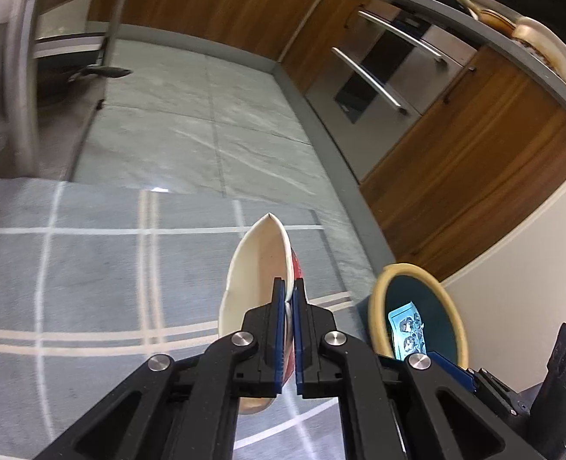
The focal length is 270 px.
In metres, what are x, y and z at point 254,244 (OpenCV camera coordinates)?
(-0.018, 0.009, 0.162)

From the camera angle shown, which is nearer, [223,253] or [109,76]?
[223,253]

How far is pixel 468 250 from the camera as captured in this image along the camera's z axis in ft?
1.75

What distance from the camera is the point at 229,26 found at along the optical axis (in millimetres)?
1130

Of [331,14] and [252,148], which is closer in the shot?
[252,148]

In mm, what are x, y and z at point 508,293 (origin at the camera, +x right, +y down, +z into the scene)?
(426, 124, 358)

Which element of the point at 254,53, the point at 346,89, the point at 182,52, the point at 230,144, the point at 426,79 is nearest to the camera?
the point at 426,79

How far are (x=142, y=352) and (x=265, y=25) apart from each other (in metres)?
1.60

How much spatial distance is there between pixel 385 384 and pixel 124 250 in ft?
0.91

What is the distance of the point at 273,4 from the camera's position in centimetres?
107.4

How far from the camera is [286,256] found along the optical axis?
127 mm

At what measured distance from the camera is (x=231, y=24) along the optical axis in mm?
1126

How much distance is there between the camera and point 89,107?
489 millimetres

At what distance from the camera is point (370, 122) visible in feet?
2.70

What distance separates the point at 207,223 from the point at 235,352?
0.27m

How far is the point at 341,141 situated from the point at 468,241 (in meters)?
0.60

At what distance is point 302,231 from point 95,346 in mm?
315

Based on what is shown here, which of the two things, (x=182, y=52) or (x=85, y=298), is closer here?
(x=85, y=298)

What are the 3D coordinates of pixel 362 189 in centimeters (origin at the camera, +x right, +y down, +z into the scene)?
(26.5, -13.5, 85.4)

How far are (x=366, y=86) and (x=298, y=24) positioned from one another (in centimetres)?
81.0

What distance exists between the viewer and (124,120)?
66.9 centimetres

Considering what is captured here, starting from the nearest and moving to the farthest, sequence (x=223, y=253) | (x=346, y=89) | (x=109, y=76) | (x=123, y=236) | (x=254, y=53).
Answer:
(x=123, y=236) → (x=223, y=253) → (x=109, y=76) → (x=346, y=89) → (x=254, y=53)

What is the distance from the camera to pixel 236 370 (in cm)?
6.9
